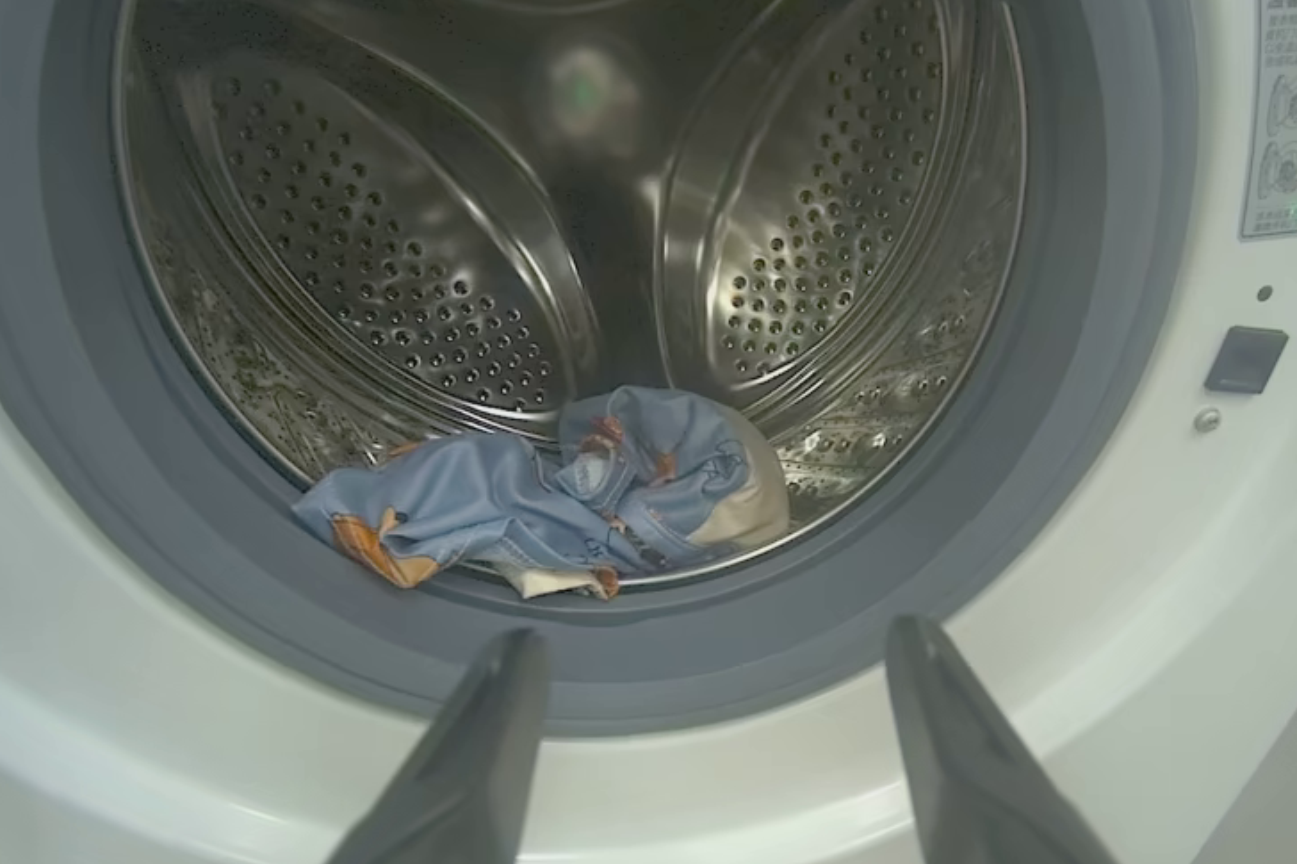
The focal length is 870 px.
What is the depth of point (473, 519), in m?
0.331
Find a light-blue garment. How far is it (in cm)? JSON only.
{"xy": [604, 512], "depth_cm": 38.2}
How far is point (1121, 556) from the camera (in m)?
0.322
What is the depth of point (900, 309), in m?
0.637
